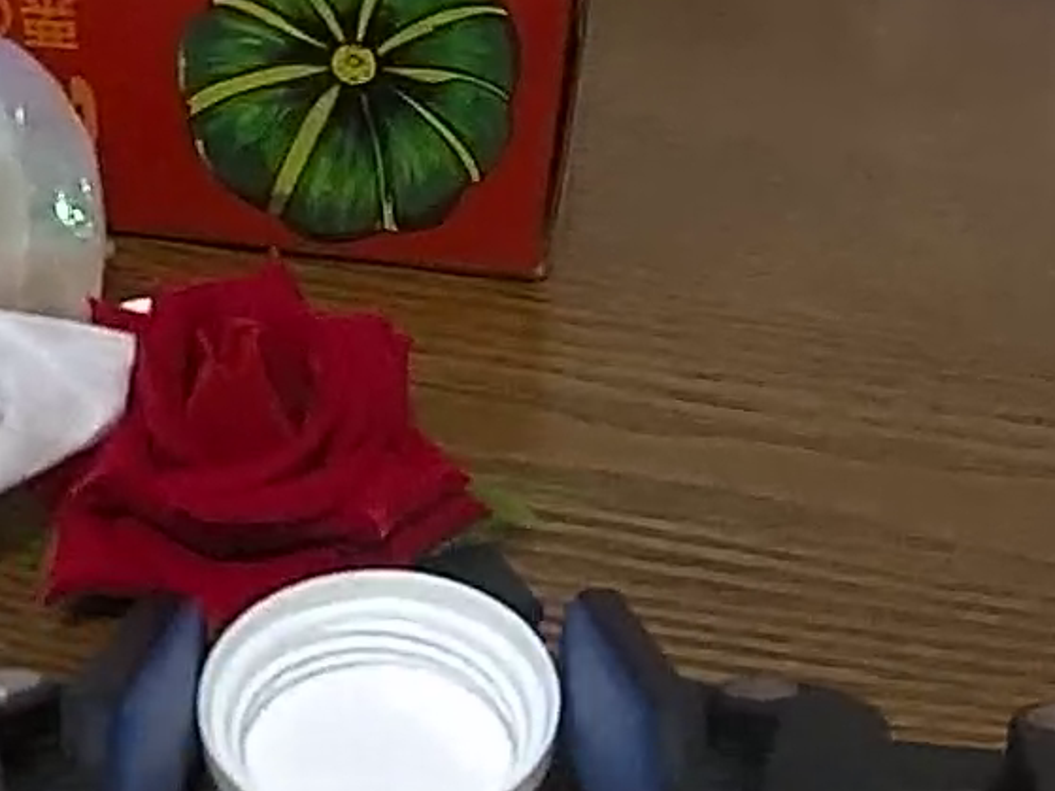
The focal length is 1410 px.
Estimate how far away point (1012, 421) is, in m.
0.237
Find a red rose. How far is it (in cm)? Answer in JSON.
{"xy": [259, 442], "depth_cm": 18.1}
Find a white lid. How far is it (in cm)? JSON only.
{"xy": [378, 725], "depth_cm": 14.9}
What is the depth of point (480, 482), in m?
0.221
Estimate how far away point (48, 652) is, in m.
0.187
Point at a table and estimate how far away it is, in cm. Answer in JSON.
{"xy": [1042, 442], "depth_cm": 23.2}
